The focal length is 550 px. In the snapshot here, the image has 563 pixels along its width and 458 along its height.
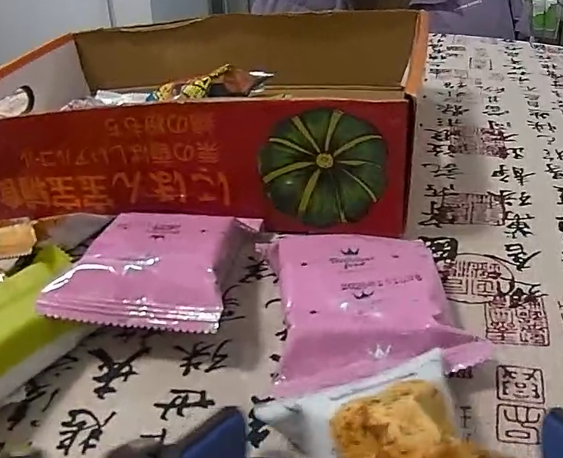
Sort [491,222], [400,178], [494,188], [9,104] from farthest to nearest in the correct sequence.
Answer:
1. [9,104]
2. [494,188]
3. [491,222]
4. [400,178]

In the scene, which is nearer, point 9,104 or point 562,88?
point 9,104

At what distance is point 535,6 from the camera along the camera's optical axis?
163.5 cm

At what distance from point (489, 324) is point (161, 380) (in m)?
0.131

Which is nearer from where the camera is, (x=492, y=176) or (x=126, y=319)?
(x=126, y=319)

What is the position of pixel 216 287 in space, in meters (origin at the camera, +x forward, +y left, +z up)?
(0.207, 0.025, -0.022)

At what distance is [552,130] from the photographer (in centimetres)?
36.6

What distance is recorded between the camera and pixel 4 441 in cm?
18.1

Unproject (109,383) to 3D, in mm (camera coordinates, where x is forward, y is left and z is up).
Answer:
(202, 69, -58)

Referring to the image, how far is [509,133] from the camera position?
0.364 meters

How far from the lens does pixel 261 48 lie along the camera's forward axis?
1.491 feet

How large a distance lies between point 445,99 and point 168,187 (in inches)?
10.15

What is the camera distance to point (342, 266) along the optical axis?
21.3 cm

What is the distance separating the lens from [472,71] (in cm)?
49.4

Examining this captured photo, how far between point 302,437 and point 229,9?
161.27 inches

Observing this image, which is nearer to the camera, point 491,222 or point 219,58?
point 491,222

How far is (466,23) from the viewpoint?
1.065 m

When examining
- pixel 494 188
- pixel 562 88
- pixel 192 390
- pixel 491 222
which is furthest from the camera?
pixel 562 88

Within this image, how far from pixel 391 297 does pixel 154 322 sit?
8.8cm

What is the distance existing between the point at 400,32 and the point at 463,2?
77.5 centimetres

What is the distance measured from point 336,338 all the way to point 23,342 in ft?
0.392

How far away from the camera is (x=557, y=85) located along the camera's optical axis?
45.6cm

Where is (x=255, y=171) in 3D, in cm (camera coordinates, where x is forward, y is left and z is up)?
(25.6, 1.3, 2.7)
